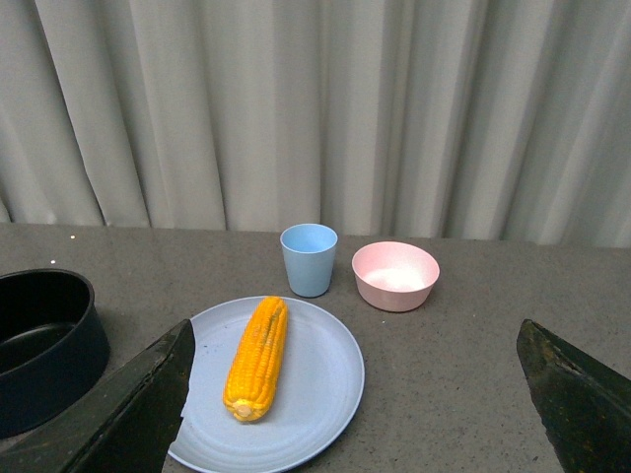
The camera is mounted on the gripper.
more distant of the spot at pixel <285, 309> / the corn	The spot at pixel <285, 309>
deeper object, the spot at pixel <159, 225> vs the spot at pixel <157, 432>	The spot at pixel <159, 225>
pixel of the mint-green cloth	Mint-green cloth not visible
